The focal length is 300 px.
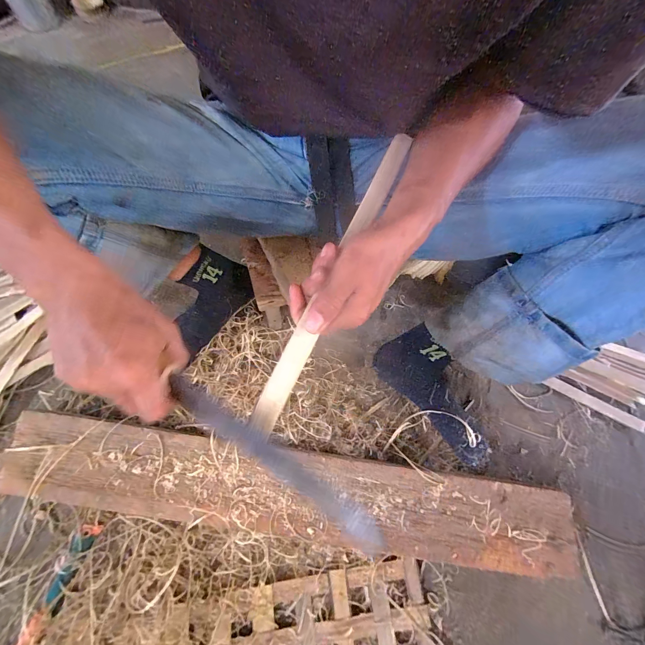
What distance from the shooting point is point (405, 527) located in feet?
1.358

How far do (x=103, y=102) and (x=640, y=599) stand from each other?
0.913 m

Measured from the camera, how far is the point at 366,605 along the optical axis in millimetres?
414

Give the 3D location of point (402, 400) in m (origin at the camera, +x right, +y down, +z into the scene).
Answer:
(0.143, 0.140, 0.529)

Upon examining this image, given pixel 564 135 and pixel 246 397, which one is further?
pixel 246 397

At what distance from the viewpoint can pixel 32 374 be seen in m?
0.510

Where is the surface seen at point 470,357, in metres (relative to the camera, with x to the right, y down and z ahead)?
(0.202, 0.048, 0.403)

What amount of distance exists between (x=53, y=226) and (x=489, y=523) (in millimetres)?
590

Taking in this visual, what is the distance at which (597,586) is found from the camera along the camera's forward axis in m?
0.433

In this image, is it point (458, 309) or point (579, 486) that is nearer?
point (458, 309)

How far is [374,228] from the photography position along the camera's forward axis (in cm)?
24.3

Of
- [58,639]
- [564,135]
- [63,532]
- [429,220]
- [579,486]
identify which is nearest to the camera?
[429,220]

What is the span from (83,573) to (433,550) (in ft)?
1.563

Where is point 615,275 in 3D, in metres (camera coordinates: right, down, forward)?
(0.295, -0.047, 0.298)

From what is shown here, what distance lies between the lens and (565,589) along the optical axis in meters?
0.421

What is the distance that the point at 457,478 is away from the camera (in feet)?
1.457

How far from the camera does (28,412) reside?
1.466 feet

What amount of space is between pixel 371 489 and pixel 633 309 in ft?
1.245

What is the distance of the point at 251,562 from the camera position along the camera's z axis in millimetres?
426

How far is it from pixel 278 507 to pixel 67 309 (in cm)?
36.2

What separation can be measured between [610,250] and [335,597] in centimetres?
54.1

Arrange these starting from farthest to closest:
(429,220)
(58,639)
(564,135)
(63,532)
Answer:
(63,532) → (58,639) → (564,135) → (429,220)

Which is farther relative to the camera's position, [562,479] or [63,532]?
[562,479]
